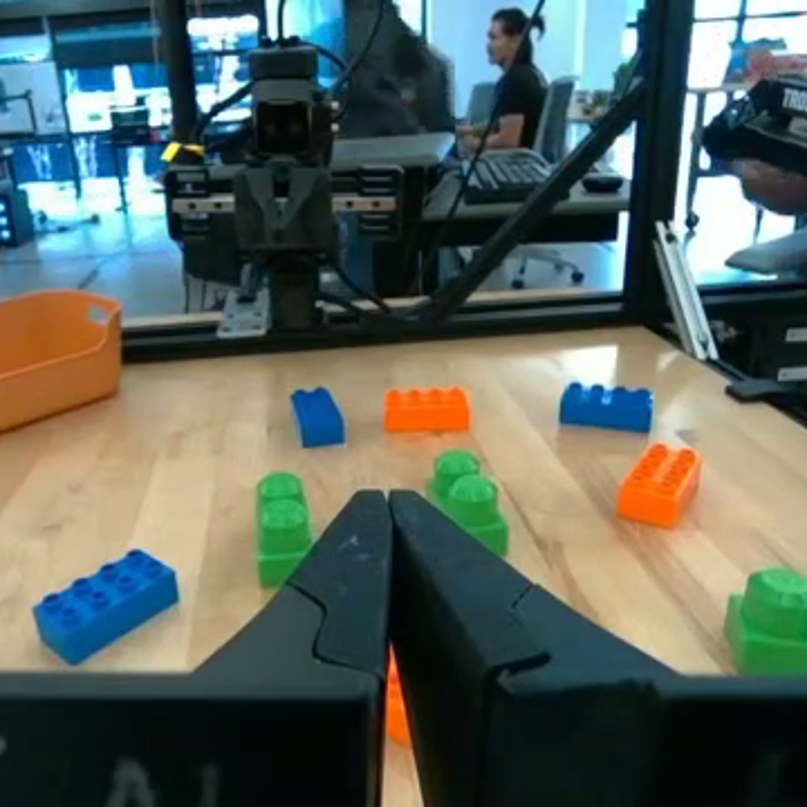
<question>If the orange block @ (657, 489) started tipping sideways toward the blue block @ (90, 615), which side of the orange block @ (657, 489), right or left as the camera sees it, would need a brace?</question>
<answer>left</answer>
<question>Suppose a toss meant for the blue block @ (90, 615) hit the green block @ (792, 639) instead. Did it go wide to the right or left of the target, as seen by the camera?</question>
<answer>right</answer>
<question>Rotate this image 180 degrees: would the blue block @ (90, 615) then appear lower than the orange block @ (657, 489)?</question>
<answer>no</answer>
